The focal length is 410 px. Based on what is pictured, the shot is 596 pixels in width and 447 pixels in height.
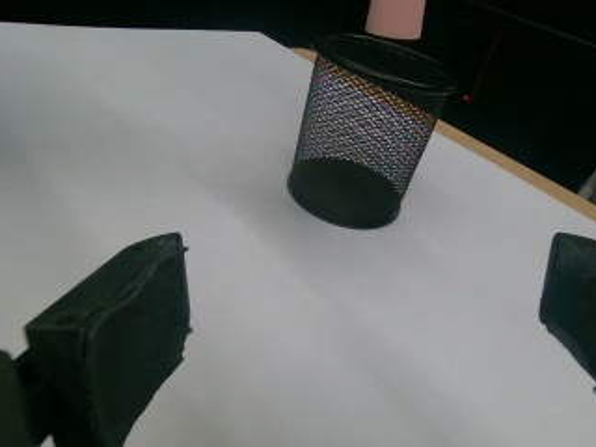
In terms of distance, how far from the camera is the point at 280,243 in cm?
23.7

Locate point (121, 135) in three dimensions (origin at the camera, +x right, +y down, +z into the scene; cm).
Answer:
(-12.3, -6.2, 29.6)

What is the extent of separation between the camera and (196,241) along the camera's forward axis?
22.5cm

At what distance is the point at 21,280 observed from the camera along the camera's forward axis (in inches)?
7.25

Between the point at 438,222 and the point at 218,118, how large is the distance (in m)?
0.20

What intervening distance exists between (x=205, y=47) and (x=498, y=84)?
1.56 m

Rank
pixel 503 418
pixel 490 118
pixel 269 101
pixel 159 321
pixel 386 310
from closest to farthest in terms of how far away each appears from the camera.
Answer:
pixel 159 321 → pixel 503 418 → pixel 386 310 → pixel 269 101 → pixel 490 118

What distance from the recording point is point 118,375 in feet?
0.21

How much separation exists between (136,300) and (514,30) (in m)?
1.19

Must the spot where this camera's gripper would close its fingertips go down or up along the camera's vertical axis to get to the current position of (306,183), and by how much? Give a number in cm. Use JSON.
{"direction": "up", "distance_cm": 3.2}

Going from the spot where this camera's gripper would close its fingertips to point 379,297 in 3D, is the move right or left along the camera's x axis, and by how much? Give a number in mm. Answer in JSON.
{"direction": "right", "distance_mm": 26}

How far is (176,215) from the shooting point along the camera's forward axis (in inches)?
9.38

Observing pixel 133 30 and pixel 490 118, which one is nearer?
pixel 133 30

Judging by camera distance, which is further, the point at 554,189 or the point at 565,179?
the point at 565,179

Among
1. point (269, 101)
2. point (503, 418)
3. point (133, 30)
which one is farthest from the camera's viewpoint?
point (133, 30)

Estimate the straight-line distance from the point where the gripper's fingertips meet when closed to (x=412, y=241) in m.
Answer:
0.16

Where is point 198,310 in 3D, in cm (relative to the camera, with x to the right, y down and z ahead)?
(-4.5, 4.0, 18.9)

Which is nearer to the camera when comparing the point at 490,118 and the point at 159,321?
the point at 159,321

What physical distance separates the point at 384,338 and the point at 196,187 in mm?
150

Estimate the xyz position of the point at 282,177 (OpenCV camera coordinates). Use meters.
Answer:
(-0.011, -0.033, 0.294)

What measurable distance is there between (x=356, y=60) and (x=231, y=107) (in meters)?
0.15

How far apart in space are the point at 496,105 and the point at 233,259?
5.825 ft

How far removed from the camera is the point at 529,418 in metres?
0.17

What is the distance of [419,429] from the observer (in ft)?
0.53

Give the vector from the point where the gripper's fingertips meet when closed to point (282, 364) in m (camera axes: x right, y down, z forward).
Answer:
(-0.024, 0.054, 0.063)

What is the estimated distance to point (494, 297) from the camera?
235 millimetres

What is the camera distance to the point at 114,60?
398 millimetres
